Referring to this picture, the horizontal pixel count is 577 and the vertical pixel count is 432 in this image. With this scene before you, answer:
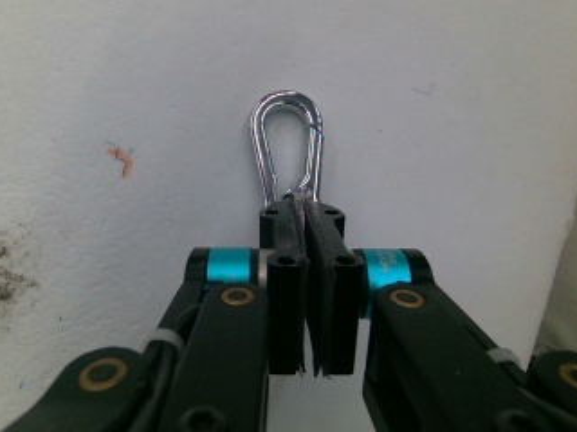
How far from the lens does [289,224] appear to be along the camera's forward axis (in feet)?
0.308

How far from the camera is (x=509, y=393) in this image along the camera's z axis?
0.172 feet

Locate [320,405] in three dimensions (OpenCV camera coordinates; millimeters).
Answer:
(10, 59, 123)

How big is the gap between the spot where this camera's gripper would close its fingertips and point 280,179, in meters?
0.024

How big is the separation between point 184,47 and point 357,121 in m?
0.062

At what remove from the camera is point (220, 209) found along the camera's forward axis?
4.88 inches

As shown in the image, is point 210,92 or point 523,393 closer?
point 523,393

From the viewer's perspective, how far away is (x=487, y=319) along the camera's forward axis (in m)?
0.132

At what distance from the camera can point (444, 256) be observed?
0.132m

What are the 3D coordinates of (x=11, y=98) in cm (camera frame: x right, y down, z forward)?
(-8.9, -3.8, 11.9)

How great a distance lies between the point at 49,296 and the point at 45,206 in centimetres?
2.8

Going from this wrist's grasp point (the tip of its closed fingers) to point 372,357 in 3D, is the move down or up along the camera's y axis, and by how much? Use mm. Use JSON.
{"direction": "down", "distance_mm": 19}

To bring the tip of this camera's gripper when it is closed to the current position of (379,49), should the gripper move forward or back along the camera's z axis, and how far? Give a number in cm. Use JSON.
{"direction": "forward", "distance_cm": 2.1}

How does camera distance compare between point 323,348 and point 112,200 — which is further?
point 112,200

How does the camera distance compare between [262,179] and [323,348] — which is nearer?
[323,348]

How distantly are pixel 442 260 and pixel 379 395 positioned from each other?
0.232ft

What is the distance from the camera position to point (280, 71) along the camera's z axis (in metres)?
0.130

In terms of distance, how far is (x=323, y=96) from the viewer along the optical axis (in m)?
0.131

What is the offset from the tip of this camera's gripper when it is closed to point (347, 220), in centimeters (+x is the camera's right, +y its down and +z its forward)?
(1.8, -0.6, 1.5)

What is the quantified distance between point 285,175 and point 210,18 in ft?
0.192

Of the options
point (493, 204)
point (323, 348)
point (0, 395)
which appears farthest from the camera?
point (493, 204)

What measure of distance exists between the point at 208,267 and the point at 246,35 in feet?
0.278

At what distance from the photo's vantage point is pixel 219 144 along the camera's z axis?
0.126m

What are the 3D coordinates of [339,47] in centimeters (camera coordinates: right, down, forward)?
(1.7, -5.7, 13.3)

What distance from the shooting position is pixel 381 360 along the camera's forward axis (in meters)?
0.072

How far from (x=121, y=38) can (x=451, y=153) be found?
116 millimetres

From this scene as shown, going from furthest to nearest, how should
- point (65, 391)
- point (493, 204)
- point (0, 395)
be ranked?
point (493, 204), point (0, 395), point (65, 391)
